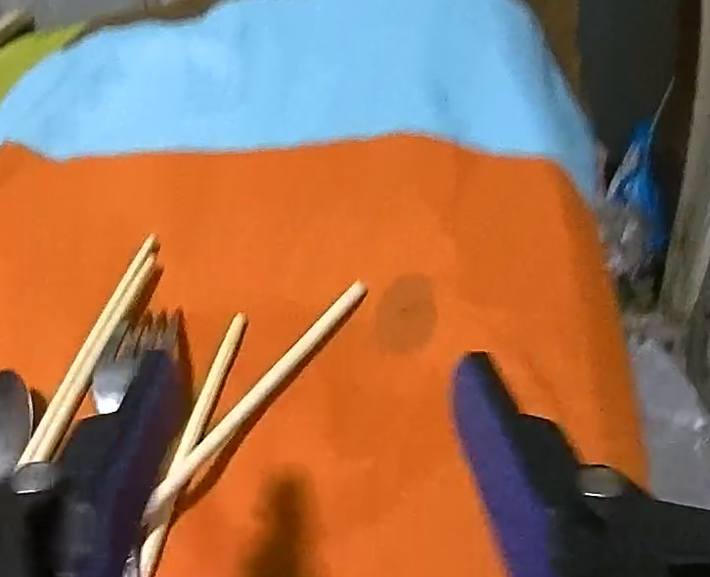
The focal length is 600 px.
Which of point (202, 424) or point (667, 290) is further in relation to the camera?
point (667, 290)

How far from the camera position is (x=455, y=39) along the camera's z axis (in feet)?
0.986

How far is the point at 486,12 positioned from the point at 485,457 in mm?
299

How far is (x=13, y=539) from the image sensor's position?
0.065 m

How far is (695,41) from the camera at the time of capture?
70.6cm

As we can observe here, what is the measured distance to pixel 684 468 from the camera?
0.834m

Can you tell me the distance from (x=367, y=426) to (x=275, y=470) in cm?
2.9

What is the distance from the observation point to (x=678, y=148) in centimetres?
88.0

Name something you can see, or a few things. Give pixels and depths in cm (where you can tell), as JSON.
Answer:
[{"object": "spoon", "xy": [0, 429], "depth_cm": 17.6}, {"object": "fork", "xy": [140, 336]}, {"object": "crossed chopsticks", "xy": [287, 366], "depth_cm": 18.7}]

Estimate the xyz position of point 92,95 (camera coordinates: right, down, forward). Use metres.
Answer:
(-0.164, -0.118, 0.336)

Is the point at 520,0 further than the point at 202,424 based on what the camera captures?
Yes

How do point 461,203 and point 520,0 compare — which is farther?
point 520,0

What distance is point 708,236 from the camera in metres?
0.857

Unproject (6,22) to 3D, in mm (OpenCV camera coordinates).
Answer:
(-465, -343, 646)

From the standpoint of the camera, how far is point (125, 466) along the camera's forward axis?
0.289 ft

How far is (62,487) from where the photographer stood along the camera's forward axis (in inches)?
3.07

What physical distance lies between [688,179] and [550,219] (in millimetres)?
799

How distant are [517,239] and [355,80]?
0.132 m
